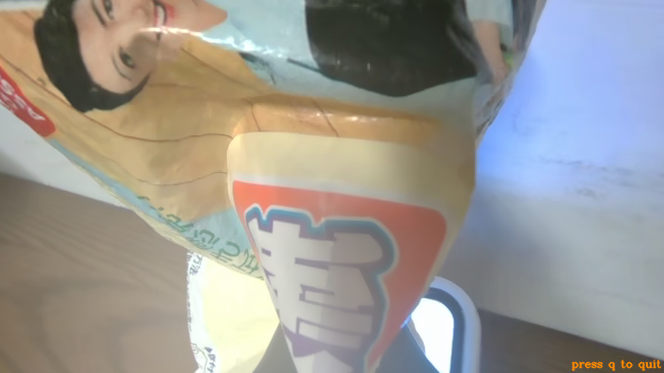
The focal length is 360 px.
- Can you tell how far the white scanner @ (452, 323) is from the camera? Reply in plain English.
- Along the camera's viewing axis, the white scanner @ (452, 323) is 18 centimeters out.
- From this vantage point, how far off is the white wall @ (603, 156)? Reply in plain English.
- Seen from the camera, the white wall @ (603, 156) lies at a depth of 17 centimeters.
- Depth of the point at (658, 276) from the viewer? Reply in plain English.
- In this image, the depth of the point at (658, 276) is roughly 20 centimeters.
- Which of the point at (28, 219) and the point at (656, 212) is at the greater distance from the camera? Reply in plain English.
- Of the two, the point at (28, 219) and the point at (656, 212), the farther is the point at (28, 219).
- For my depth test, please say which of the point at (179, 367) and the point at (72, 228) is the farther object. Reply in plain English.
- Of the two, the point at (179, 367) and the point at (72, 228), the farther is the point at (72, 228).
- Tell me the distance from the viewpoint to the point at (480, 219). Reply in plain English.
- The scene depth at the point at (480, 219) is 22 centimeters.
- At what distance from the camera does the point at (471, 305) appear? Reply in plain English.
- Relative to the camera, the point at (471, 305) sits at a depth of 18 centimeters.
